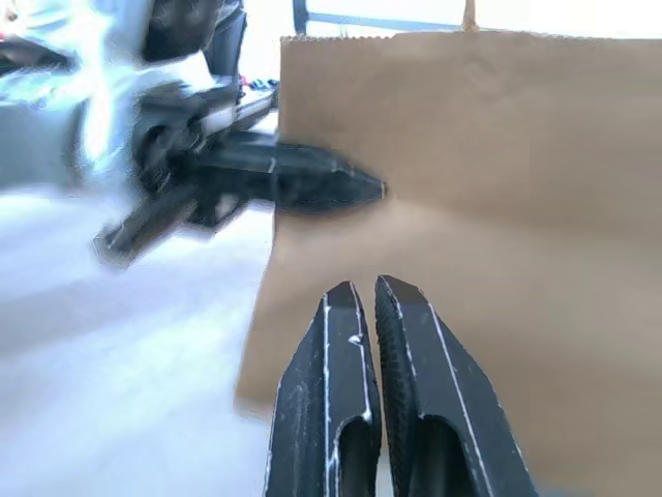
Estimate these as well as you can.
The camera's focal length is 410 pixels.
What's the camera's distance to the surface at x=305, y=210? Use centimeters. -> 15.7 cm
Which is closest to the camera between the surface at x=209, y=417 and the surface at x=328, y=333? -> the surface at x=328, y=333
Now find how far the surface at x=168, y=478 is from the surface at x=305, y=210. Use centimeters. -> 12.5 cm
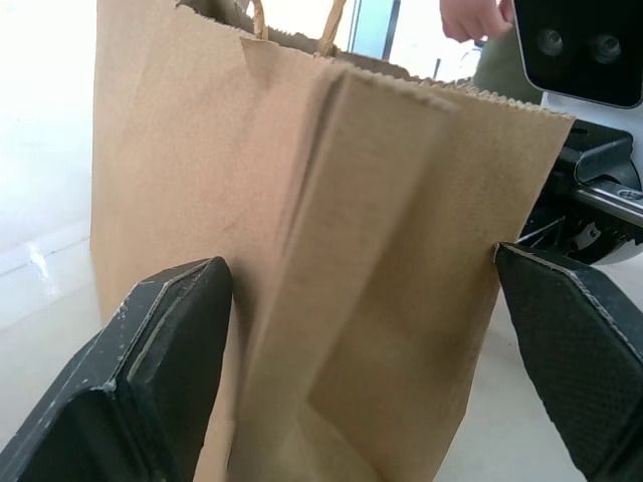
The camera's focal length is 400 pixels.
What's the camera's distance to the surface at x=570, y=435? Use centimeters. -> 6.9 cm
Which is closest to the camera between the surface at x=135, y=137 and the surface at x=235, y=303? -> the surface at x=235, y=303
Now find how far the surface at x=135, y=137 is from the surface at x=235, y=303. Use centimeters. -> 7.8 cm
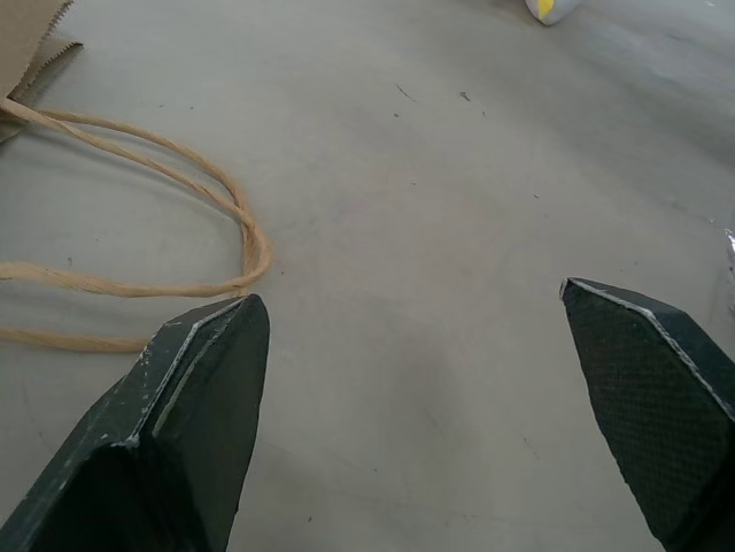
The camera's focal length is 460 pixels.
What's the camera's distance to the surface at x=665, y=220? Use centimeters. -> 21.9 cm
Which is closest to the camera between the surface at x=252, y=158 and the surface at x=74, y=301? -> the surface at x=74, y=301
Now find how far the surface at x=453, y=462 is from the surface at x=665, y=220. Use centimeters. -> 17.7 cm
